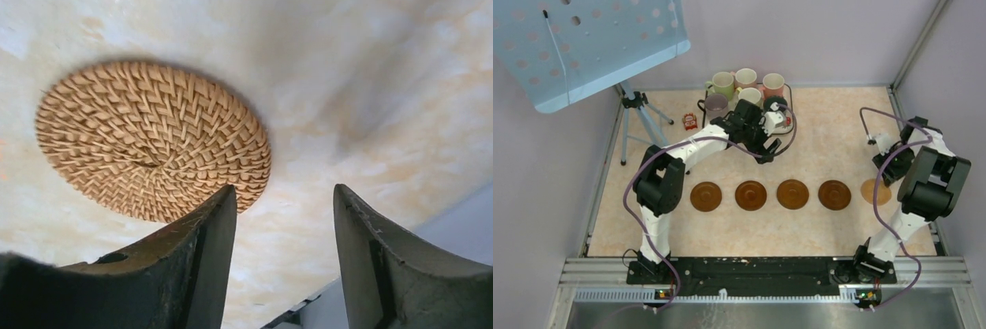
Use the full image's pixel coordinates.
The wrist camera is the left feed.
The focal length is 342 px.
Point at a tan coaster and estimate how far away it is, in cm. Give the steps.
Position in the image: (152, 139)
Edges: (36, 113), (269, 171)
Size in pixels = √((269 - 36)² + (171 - 113)²) = 240 px
Actual size ≈ 10.0 cm
Distance from the camera = focal length × actual size / size in pixels = 342 × 10.0 / 240 = 14.2 cm
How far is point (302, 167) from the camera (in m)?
0.167
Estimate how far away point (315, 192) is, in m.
0.180
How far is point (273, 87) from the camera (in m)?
0.135
